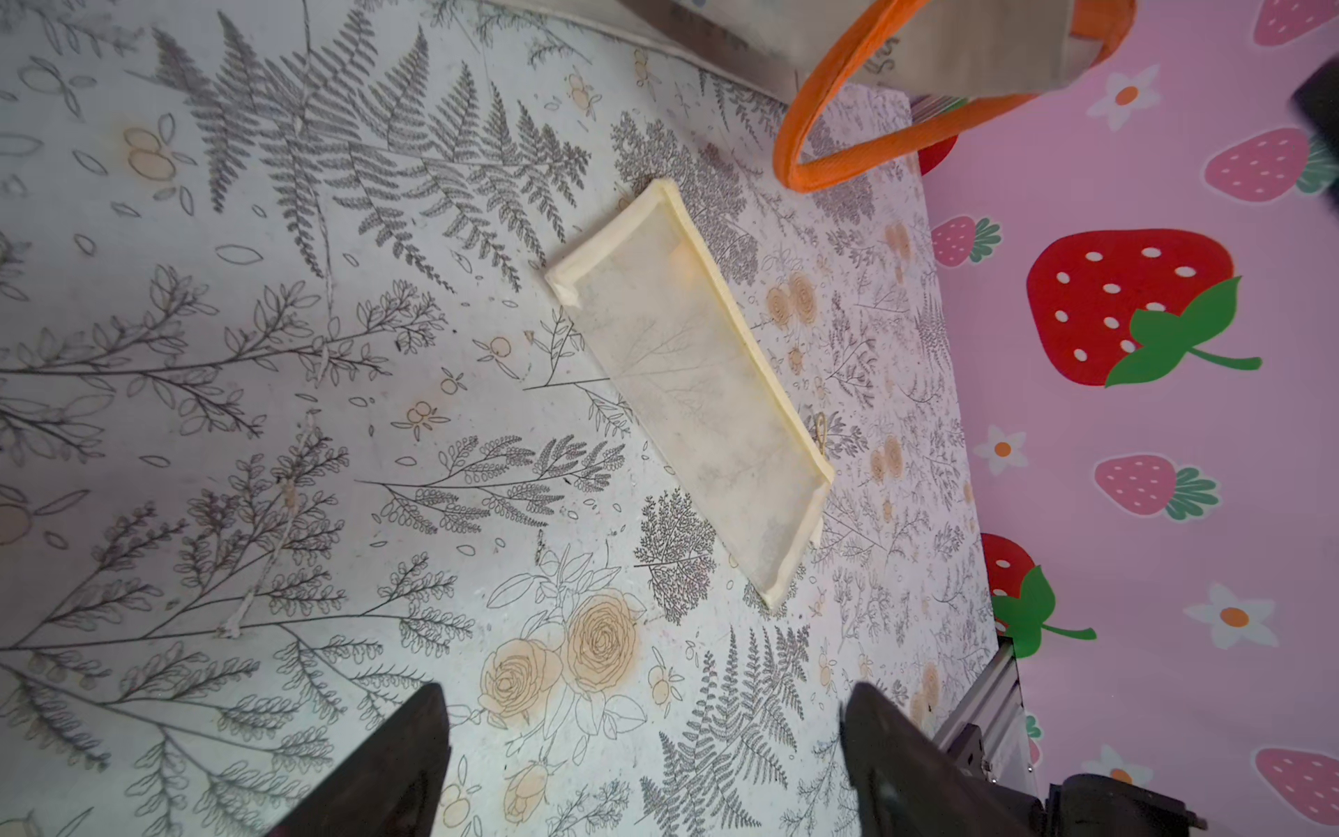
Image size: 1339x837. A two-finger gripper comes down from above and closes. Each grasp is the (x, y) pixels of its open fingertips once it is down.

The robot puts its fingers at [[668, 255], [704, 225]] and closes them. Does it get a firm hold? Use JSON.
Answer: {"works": true}

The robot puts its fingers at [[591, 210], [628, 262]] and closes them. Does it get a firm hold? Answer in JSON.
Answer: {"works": true}

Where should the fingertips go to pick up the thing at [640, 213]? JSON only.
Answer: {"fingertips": [[594, 204], [632, 262]]}

